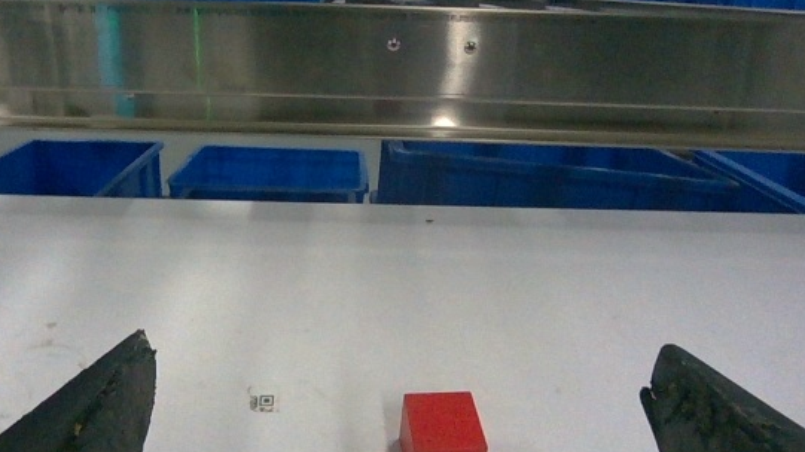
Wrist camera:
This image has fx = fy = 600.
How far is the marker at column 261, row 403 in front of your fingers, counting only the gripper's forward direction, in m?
0.170 m.
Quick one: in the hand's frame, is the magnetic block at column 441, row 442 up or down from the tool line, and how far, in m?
0.160 m down.
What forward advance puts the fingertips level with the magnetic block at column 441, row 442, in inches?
4.6 in.
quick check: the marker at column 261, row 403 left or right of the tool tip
Left.
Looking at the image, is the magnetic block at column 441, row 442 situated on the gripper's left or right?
Right.
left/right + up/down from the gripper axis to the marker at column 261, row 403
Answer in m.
0.062 m left; 0.193 m down.
